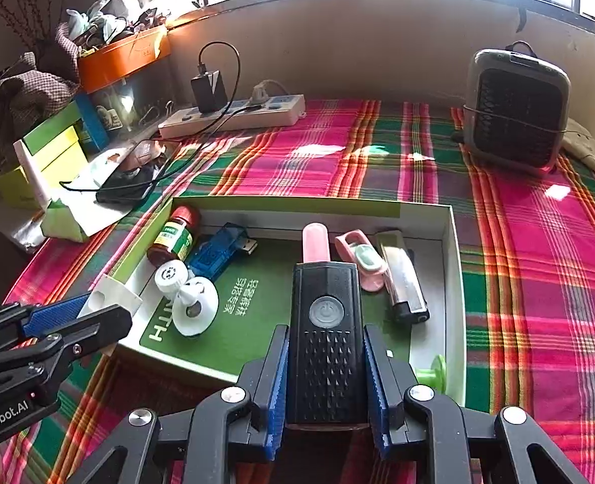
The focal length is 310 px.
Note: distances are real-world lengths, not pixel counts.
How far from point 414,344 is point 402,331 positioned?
12 mm

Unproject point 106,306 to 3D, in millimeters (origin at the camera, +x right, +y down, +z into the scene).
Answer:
(-105, 33, 144)

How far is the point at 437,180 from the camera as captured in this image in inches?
11.23

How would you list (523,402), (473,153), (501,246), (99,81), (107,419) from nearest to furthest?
(523,402)
(107,419)
(501,246)
(473,153)
(99,81)

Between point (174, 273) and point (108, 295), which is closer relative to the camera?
point (108, 295)

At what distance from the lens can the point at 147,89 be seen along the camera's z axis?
566 mm

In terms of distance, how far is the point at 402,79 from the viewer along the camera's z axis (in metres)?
0.451

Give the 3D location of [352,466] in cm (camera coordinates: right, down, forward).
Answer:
(2.6, 11.5, 12.8)

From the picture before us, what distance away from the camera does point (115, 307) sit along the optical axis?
139 millimetres

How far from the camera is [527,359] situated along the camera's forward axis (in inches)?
5.64

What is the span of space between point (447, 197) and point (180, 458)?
28.5 centimetres

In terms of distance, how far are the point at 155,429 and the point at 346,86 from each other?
1.835 feet

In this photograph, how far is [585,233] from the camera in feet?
0.662

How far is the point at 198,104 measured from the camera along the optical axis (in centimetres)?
46.6

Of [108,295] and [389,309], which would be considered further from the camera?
[389,309]

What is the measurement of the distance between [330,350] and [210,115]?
0.465 metres

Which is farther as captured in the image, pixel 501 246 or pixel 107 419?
pixel 501 246

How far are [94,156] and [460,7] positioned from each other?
74.5 centimetres

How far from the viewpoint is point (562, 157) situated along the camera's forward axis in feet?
0.981

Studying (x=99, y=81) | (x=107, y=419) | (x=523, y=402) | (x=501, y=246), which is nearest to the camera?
(x=523, y=402)

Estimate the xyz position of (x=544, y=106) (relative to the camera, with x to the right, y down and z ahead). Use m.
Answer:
(0.243, -0.142, 0.215)

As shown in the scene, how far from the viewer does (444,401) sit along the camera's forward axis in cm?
6.8

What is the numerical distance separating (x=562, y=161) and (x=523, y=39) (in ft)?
0.698
